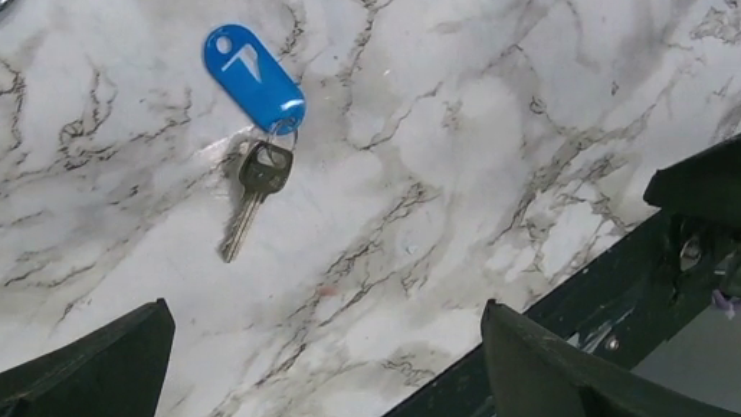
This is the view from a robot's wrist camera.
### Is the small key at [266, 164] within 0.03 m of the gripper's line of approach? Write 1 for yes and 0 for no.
0

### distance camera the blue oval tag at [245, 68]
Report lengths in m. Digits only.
0.217

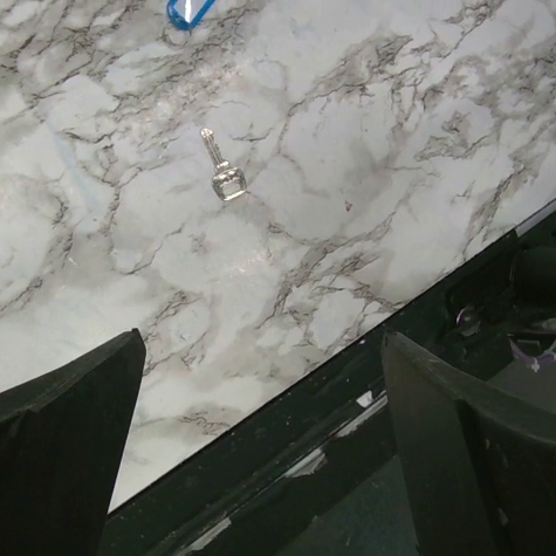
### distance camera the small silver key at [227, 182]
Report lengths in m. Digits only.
0.341

